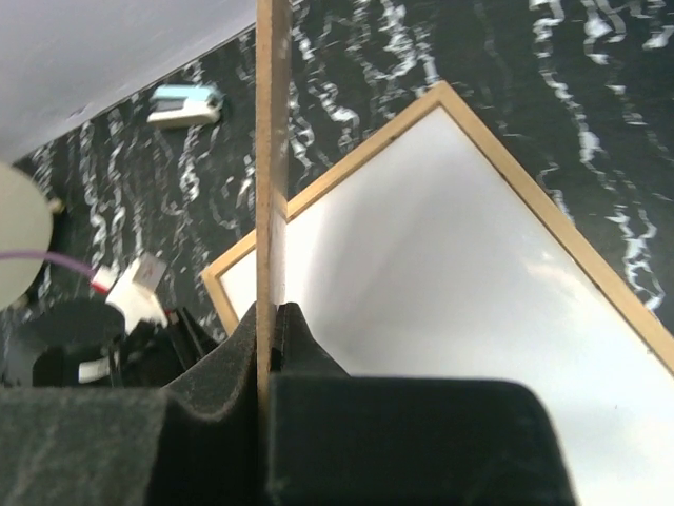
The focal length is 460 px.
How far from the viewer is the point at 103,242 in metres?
0.62

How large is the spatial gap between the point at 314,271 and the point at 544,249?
0.22 meters

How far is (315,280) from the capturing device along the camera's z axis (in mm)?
487

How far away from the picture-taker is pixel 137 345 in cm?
38.5

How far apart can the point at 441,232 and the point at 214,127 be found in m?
0.33

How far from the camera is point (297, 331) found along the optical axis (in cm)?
11.2

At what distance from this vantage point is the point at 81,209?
65.2cm

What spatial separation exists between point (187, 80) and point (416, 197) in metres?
0.37

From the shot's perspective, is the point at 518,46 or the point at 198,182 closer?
the point at 518,46

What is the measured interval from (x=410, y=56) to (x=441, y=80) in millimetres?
48

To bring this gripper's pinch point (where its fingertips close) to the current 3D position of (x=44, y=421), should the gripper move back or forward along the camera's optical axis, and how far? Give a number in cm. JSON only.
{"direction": "back", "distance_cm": 11.8}

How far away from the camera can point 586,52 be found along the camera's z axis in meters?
0.43

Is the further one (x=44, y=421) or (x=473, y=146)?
(x=473, y=146)

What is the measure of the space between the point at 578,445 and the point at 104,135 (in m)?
0.70

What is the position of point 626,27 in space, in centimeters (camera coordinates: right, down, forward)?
(25.1, -19.7, 42.1)

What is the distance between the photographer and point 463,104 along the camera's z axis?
0.46m

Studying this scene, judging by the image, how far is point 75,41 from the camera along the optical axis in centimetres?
57.0

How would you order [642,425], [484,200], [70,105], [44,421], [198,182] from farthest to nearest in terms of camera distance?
[70,105] > [198,182] > [484,200] > [642,425] > [44,421]

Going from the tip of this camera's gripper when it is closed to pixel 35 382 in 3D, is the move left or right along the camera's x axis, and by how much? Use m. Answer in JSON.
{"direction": "left", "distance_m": 0.171}

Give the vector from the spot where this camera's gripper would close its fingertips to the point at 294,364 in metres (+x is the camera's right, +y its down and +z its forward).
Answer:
(0.012, 0.003, -0.057)

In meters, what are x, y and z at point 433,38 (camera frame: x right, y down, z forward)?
(0.100, -0.225, 0.489)

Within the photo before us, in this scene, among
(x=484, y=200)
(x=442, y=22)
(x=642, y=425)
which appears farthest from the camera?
(x=442, y=22)

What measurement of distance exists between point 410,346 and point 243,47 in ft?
1.41

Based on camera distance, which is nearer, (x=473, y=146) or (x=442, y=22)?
(x=473, y=146)

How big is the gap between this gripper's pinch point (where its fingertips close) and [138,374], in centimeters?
27.6

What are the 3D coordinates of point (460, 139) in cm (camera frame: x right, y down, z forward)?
(11.9, -11.0, 45.7)

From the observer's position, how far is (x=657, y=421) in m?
0.36
